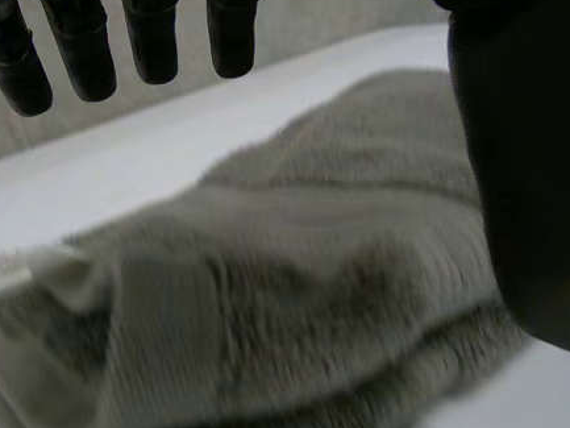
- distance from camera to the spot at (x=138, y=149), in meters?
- The range from the camera to the spot at (x=138, y=149) is 0.550 meters.
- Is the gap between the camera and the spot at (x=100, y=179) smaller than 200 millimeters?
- No.
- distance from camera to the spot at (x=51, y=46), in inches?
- From where the picture was taken, the spot at (x=51, y=46) is about 24.5 inches away.
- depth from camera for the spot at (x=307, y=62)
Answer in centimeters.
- In camera coordinates, the spot at (x=307, y=62) has a depth of 81.5 centimeters.
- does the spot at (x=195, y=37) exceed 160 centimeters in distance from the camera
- No.
